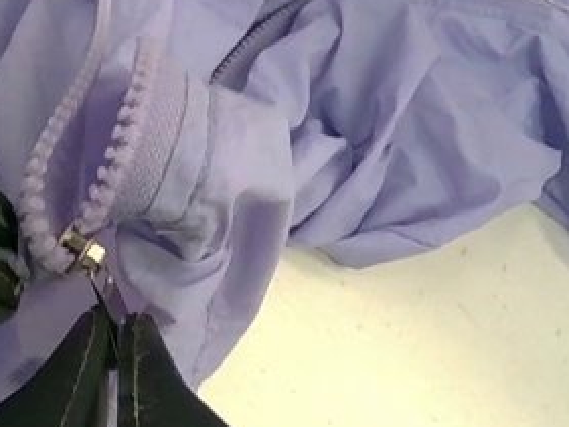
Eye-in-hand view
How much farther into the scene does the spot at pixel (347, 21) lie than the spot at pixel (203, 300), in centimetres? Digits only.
21.5

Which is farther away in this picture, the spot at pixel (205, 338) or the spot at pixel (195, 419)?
spot at pixel (205, 338)

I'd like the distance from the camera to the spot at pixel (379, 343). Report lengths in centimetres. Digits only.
41.4

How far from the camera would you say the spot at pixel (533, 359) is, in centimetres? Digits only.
47.0

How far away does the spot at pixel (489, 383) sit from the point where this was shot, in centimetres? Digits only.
45.1

